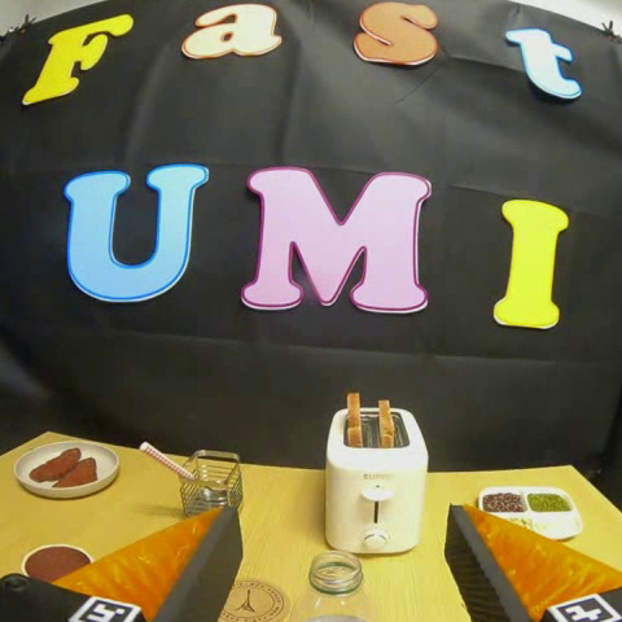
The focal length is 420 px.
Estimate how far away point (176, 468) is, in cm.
52.5
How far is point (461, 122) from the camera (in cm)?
74.8
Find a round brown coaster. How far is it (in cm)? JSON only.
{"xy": [258, 605], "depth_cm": 36.3}
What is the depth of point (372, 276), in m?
0.768
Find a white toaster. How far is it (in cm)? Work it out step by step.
Position in the image: (373, 476)
Edges: (325, 480), (425, 480)
Apparent span = 425 - 325 = 100 px
True span ~ 11.5 cm
Distance = focal length * true span / apparent span = 420 * 11.5 / 100 = 48.3 cm
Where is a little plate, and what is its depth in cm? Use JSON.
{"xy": [51, 450], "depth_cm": 65.3}
